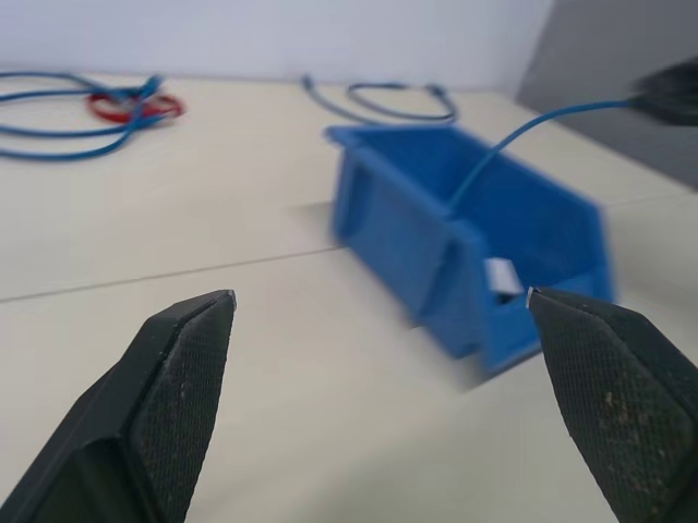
Q: Is the surface at (625,434) or the surface at (87,94) the nearer one? Answer in JSON.
A: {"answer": "surface at (625,434)"}
Q: Now find how far the surface at (625,434) is from the surface at (131,355). Answer in inches. Answer in JSON.
A: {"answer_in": 3.1}
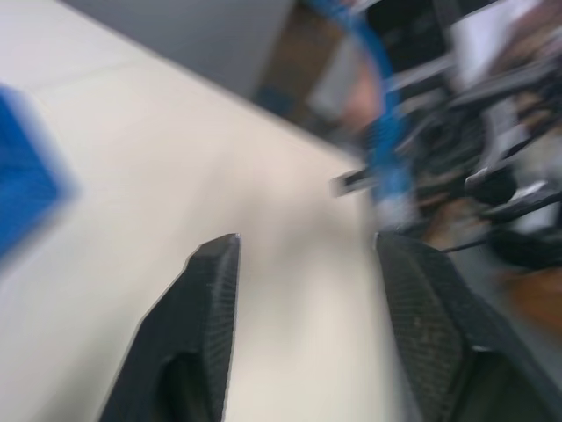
Q: Is the surface at (232,259) or the surface at (5,262) the nearer one? Answer in JSON.
A: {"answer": "surface at (232,259)"}
Q: Now find how far the surface at (451,276) is from the surface at (173,296). Answer in inches. Answer in JSON.
A: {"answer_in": 2.2}
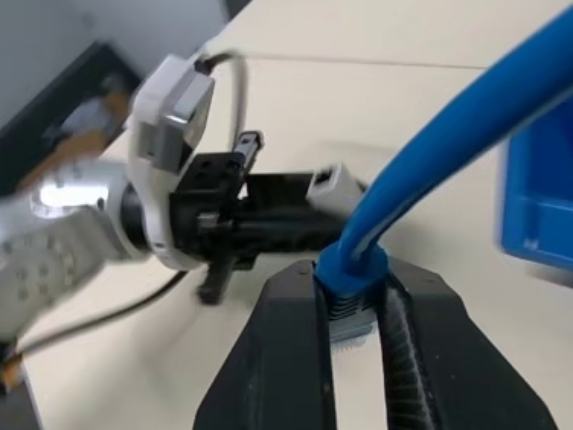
Q: Is the surface at (57,272) or the surface at (168,137) the nearer one? Answer in JSON.
A: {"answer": "surface at (168,137)"}
Q: Now find how far the surface at (377,313) is from the surface at (470,145). Answer in inches. Answer in JSON.
A: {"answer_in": 1.5}
